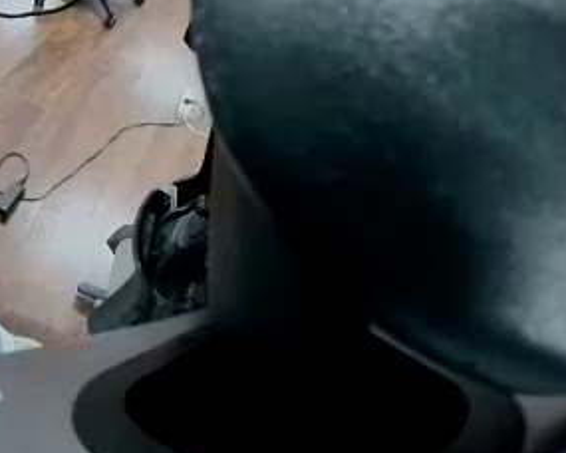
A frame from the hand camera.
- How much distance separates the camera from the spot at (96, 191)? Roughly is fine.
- ~39 inches.
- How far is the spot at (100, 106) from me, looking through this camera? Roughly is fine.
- ~44 inches.
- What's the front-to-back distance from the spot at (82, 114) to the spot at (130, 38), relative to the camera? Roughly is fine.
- ~11 inches.
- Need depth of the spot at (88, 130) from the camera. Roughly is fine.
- ~41 inches.
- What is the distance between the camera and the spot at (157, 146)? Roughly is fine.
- ~49 inches.
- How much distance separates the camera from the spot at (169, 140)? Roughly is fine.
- ~50 inches.
